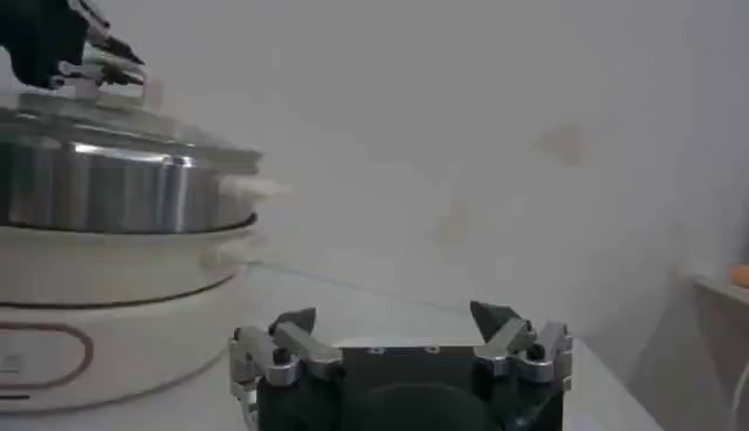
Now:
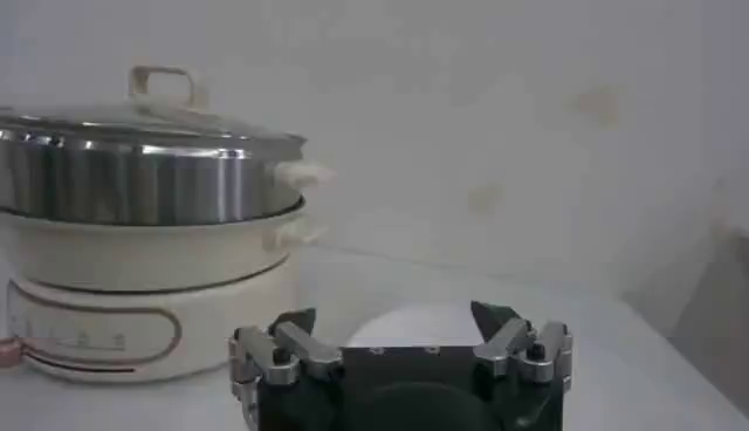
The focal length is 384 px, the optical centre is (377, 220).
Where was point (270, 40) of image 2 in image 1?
[247, 60]
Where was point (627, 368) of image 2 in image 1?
[583, 416]
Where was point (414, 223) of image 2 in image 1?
[379, 253]
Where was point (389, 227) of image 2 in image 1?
[352, 257]
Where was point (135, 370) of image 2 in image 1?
[31, 397]
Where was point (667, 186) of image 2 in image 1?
[627, 233]
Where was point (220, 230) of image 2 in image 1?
[155, 241]
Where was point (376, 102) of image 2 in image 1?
[348, 129]
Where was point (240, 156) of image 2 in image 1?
[187, 164]
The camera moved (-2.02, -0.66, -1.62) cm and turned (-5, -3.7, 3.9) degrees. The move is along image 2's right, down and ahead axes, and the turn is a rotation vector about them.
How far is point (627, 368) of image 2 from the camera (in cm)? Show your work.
In image 1: (583, 416)
Lens distortion: small
With the camera's turn undone = (583, 416) rotated by (5, 3.7, -3.9) degrees = (619, 367)
Disparity in x = 619 - 627 = -8 px, too small to triangulate
Estimated depth ≈ 44.1 cm
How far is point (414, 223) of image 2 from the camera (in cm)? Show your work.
In image 1: (379, 253)
Lens distortion: small
With the camera's turn undone = (379, 253) rotated by (5, 3.7, -3.9) degrees = (405, 218)
Disparity in x = 405 - 414 = -9 px, too small to triangulate
Estimated depth ≈ 71.7 cm
